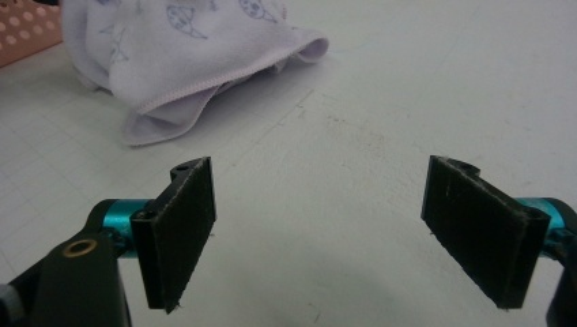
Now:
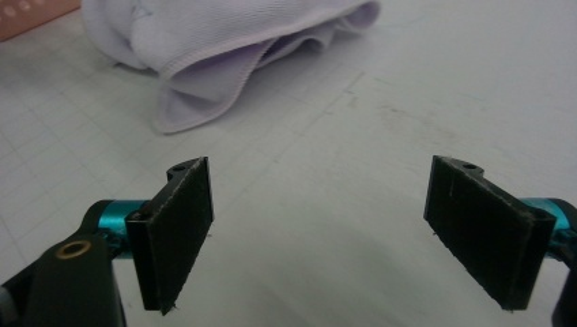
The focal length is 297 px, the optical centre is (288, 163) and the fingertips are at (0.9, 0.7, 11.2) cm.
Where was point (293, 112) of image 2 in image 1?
[250, 125]
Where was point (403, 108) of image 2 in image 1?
[343, 117]
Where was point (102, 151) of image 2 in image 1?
[81, 164]
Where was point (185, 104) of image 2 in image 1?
[154, 124]
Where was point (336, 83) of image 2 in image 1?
[289, 100]
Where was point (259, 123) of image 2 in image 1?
[220, 135]
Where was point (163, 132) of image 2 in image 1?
[137, 146]
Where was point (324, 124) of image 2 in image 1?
[277, 133]
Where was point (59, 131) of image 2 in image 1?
[41, 149]
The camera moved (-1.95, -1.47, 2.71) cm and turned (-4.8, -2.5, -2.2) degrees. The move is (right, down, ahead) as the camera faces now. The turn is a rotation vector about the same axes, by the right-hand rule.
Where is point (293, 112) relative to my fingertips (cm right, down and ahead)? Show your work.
Same point in image 1: (250, 125)
Lens distortion: small
With the camera's turn undone = (250, 125) rotated by (4.8, 2.5, 2.2) degrees = (265, 98)
Shift in x = 265 - 293 = -28 px
Pixels from centre = 265 - 288 = -23 px
Depth = (focal length · move right - pixels from centre · move ahead) / shift = (297 · (-1.95) - (-23) · 2.71) / (-28) = (-579.15 - (-62.33)) / (-28) = -516.82 / (-28) = 18.5 cm
Right of the camera = (x - centre x) · depth / focal length = (293 - 288) · 18.5 / 297 = 0.3 cm
Down from the camera = (y - centre y) · depth / focal length = (112 - 163) · 18.5 / 297 = -3.2 cm
Offset = (right, down, depth) - fingertips = (0.3, -3.2, 18.5) - (0.9, 0.7, 11.2) = (-0.6, -3.9, 7.3) cm
Between the fingers? no
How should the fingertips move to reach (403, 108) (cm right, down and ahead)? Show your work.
Same point in image 1: (343, 117)
Lens distortion: small
With the camera's turn undone = (343, 117) rotated by (4.8, 2.5, 2.2) degrees = (360, 93)
Shift in x = 360 - 403 = -43 px
Pixels from centre = 360 - 288 = 72 px
Depth = (focal length · move right - pixels from centre · move ahead) / shift = (297 · (-1.95) - 72 · 2.71) / (-43) = (-579.15 - 195.12) / (-43) = -774.27 / (-43) = 18.0 cm
Right of the camera = (x - centre x) · depth / focal length = (403 - 288) · 18.0 / 297 = 7.0 cm
Down from the camera = (y - centre y) · depth / focal length = (108 - 163) · 18.0 / 297 = -3.3 cm
Offset = (right, down, depth) - fingertips = (7.0, -3.3, 18.0) - (0.9, 0.7, 11.2) = (6.1, -4.0, 6.8) cm
Between the fingers? no
